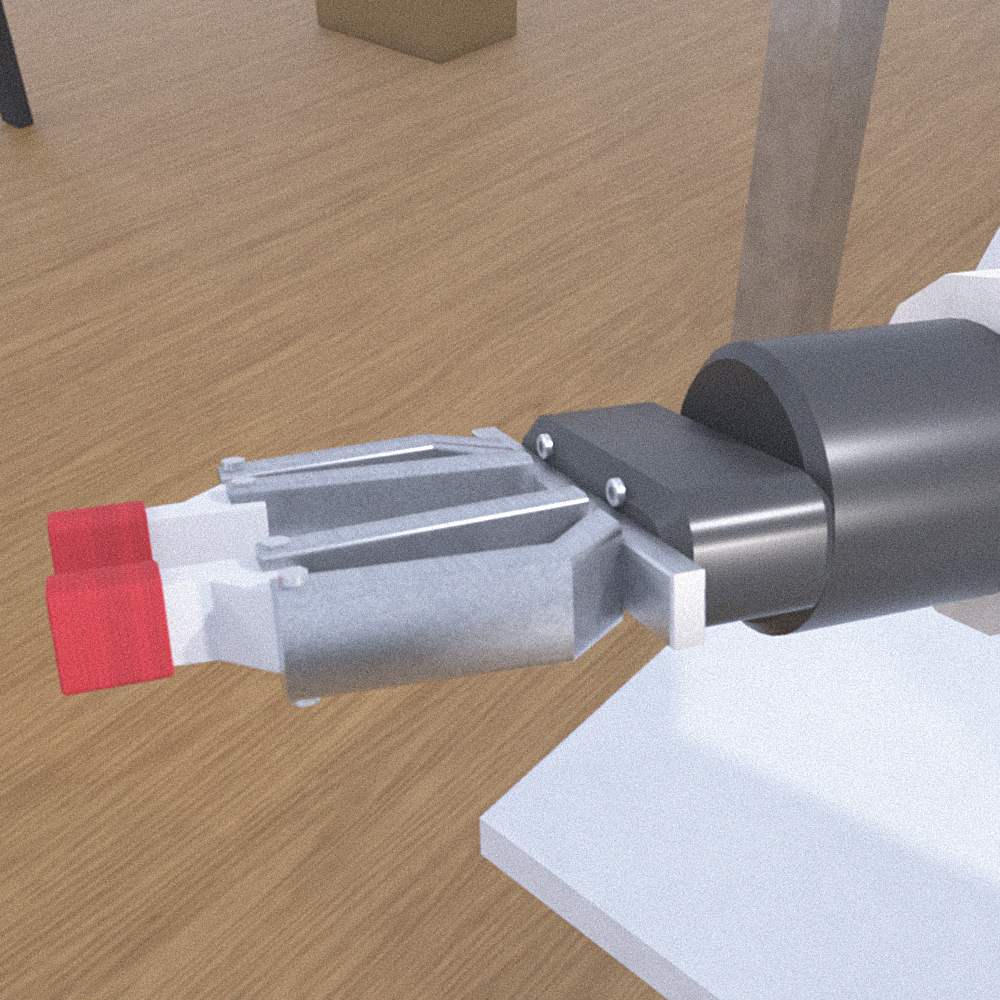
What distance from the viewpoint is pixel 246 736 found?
1.362 meters

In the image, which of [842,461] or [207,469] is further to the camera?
[207,469]

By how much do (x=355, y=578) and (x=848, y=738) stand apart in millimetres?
413

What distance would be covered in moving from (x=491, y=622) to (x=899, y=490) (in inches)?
3.25

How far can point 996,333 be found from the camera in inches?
9.40

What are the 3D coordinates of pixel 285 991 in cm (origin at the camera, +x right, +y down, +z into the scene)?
(-19.9, 45.6, 112.7)

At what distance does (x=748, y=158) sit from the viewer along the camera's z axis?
2545 millimetres

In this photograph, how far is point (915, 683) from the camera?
0.565m

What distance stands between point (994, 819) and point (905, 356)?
34.5 cm

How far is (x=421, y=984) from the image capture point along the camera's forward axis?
3.709 ft

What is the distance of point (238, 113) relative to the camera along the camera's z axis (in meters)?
2.773

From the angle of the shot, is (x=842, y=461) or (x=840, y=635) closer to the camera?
(x=842, y=461)

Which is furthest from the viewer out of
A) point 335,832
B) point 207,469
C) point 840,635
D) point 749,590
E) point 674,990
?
point 207,469

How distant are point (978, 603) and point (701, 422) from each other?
0.238 feet

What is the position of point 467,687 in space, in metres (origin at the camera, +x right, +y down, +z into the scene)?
(-0.038, 0.218, 1.414)

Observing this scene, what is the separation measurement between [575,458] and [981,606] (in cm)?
9.7

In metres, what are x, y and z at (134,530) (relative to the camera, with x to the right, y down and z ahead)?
(-0.065, 0.005, 0.215)

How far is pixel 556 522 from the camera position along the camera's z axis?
0.208 m

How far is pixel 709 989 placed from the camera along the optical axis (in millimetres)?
452

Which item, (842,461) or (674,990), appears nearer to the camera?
(842,461)

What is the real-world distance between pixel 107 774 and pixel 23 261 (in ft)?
4.125

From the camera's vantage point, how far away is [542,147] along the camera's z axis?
2.603 meters

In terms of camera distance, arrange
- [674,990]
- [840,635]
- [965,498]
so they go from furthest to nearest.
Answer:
[840,635] > [674,990] > [965,498]
